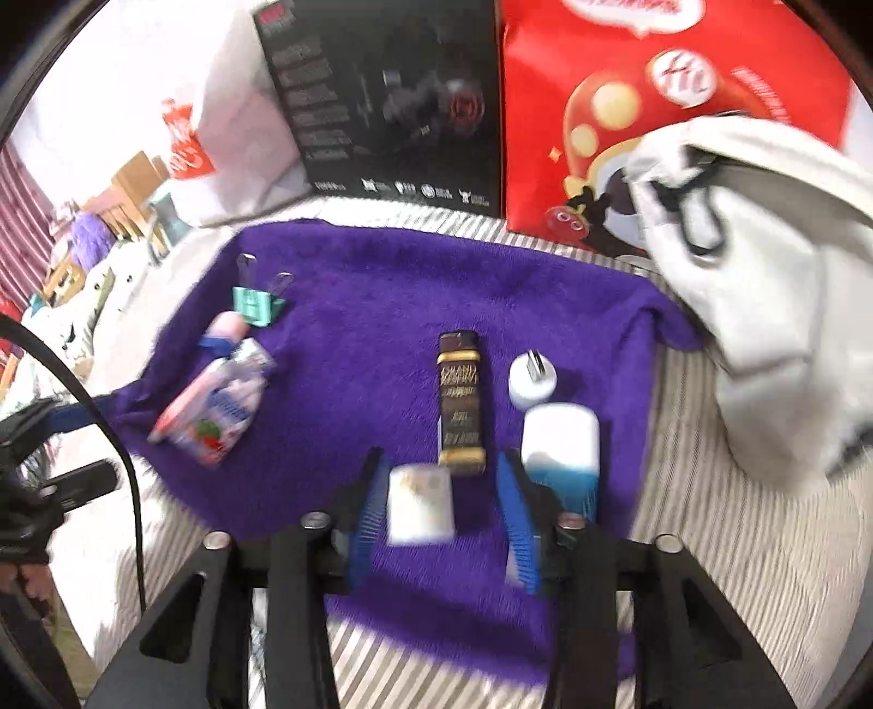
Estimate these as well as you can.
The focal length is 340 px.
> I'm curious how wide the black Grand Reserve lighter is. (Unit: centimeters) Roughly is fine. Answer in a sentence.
It measures about 2 cm.
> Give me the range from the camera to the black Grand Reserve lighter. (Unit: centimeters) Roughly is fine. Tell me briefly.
Maybe 16 cm.
